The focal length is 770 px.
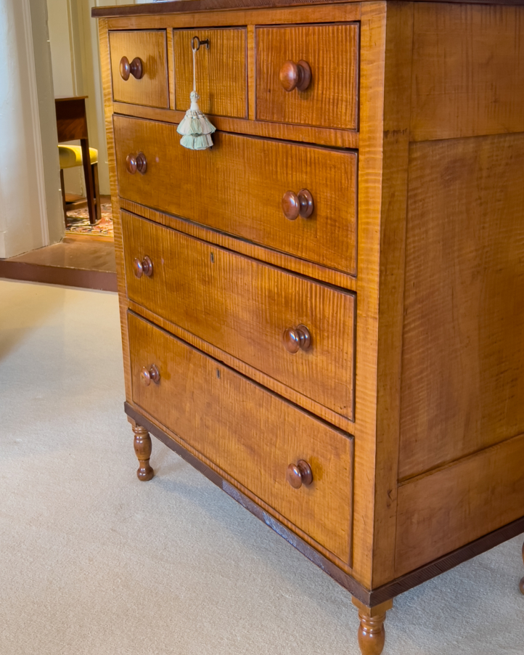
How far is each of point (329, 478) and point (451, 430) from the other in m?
0.24

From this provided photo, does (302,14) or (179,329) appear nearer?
(302,14)

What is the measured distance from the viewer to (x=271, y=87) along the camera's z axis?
4.34 ft

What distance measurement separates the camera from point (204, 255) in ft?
5.37

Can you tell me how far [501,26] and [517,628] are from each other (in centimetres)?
116

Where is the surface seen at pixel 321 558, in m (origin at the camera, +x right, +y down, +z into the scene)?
(0.11, 0.45, 1.49)

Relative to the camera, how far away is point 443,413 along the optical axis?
1.37 m

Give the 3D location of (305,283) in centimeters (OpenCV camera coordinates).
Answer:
(8, -8, 136)

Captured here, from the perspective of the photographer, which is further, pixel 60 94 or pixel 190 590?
pixel 60 94

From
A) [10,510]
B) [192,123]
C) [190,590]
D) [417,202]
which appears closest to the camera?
[417,202]

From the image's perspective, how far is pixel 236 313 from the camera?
1.57 metres

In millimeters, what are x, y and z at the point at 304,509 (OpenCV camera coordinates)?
(83, 355, 1504)

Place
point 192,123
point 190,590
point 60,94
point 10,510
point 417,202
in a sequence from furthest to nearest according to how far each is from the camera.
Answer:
point 60,94
point 10,510
point 190,590
point 192,123
point 417,202

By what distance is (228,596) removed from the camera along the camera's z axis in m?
1.70

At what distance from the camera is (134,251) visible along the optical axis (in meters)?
1.95

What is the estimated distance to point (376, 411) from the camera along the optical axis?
1.27 m

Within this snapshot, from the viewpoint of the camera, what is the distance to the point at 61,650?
1.55 metres

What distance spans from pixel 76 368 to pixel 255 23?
1.90 metres

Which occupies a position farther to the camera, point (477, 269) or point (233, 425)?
point (233, 425)

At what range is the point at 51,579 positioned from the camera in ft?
5.78

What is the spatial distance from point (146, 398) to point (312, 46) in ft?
3.69

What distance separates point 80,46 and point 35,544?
4.94m

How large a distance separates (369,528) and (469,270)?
48 cm
